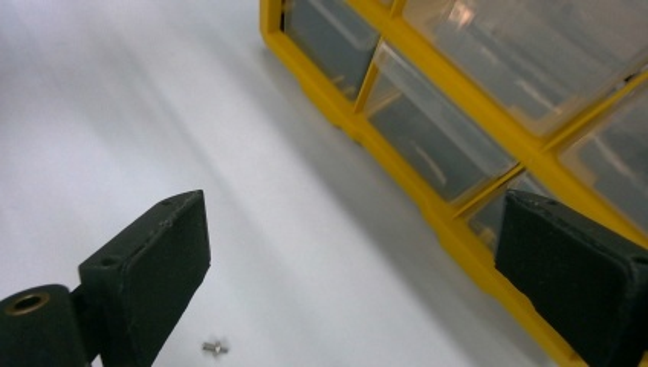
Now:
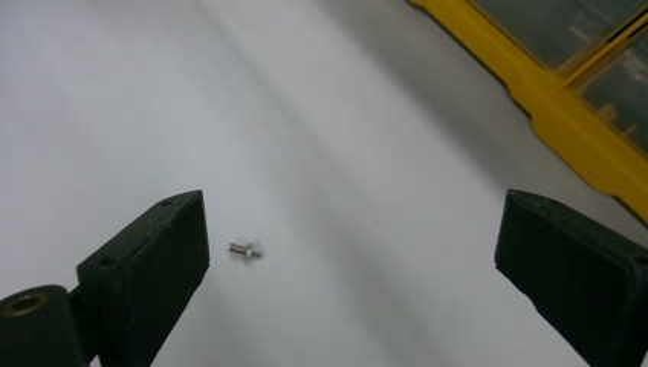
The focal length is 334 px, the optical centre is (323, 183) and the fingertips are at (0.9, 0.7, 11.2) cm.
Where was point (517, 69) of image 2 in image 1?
[423, 200]
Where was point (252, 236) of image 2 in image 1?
[221, 334]
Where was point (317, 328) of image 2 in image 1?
out of view
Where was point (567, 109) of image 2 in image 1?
[458, 233]
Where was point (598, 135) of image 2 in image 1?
[479, 253]
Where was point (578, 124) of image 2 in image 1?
[466, 244]
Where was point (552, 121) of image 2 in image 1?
[450, 240]
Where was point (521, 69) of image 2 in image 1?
[426, 200]
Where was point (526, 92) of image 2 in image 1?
[432, 217]
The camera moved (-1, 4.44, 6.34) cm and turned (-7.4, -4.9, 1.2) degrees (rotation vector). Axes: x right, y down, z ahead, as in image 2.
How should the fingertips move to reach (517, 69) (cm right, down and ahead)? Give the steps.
Match in image 1: (423, 200)
Lens distortion: small
Without the rotation = (423, 200) rotated by (7.4, 4.9, -1.2) degrees = (455, 154)
Parallax in y = 154 − 69 = 85 px
Pixels from centre = 154 − 183 = -29 px
Depth = (focal length × move down − pixels from centre × move ahead) ÷ parallax = (334 × 4.44 − (-29) × 6.34) ÷ 85 = (1482.96 − (-183.86)) ÷ 85 = 1666.82 ÷ 85 = 19.6 cm
Right of the camera ≈ 11.6 cm
Down from the camera ≈ -6.7 cm
From the fingertips = (right, down, depth) − fingertips = (11.6, -6.7, 19.6) − (0.9, 0.7, 11.2) = (10.7, -7.4, 8.4) cm
If I closed now, would that point be between the fingertips? no
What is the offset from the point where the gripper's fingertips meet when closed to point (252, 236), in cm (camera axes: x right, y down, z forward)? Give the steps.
Match in image 1: (221, 334)
Lens distortion: small
Without the rotation = (221, 334) rotated by (7.4, 4.9, -1.2) degrees = (258, 284)
Parallax in y = 284 − 236 = 48 px
Pixels from centre = 284 − 183 = 101 px
Depth = (focal length × move down − pixels from centre × move ahead) ÷ parallax = (334 × 4.44 − 101 × 6.34) ÷ 48 = (1482.96 − 640.34) ÷ 48 = 842.62 ÷ 48 = 17.6 cm
Right of the camera = (x − centre x) × depth ÷ focal length = (252 − 323) × 17.6 ÷ 334 = -3.7 cm
Down from the camera = (y − centre y) × depth ÷ focal length = (236 − 183) × 17.6 ÷ 334 = 2.8 cm
From the fingertips = (right, down, depth) − fingertips = (-3.7, 2.8, 17.6) − (0.9, 0.7, 11.2) = (-4.6, 2.1, 6.4) cm
If I closed now, would that point be between the fingertips? no
